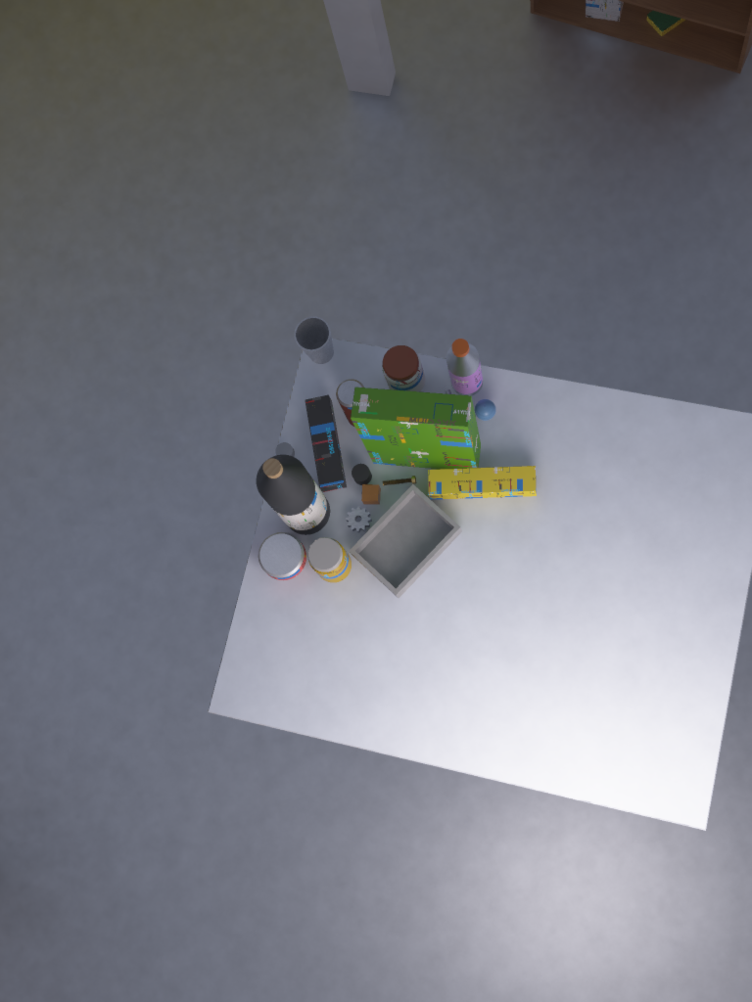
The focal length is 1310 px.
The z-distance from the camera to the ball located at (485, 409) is 2.4 m.
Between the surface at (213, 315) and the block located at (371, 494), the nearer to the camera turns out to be the block located at (371, 494).
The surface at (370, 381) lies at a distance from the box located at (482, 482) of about 0.3 m.
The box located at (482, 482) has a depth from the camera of 2.4 m.
